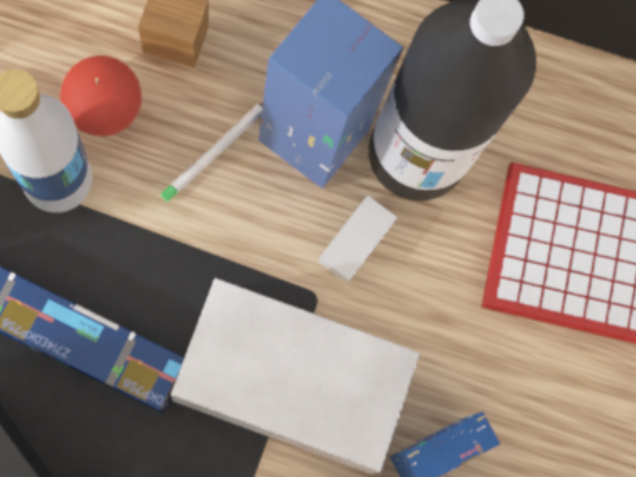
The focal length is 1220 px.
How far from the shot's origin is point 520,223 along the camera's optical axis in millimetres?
1045

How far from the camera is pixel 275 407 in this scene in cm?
94.7

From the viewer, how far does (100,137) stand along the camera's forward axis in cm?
104.7

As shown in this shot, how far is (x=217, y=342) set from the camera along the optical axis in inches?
37.54

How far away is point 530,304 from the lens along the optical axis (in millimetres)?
1032

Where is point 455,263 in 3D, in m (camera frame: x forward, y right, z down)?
(1.050, 0.118, 0.021)

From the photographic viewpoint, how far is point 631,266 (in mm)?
1045

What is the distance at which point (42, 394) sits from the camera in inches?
39.20

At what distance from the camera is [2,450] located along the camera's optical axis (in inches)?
35.01

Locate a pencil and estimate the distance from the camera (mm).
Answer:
(212, 152), 1044 mm

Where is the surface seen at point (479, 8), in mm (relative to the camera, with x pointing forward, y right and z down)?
(765, 101, -144)
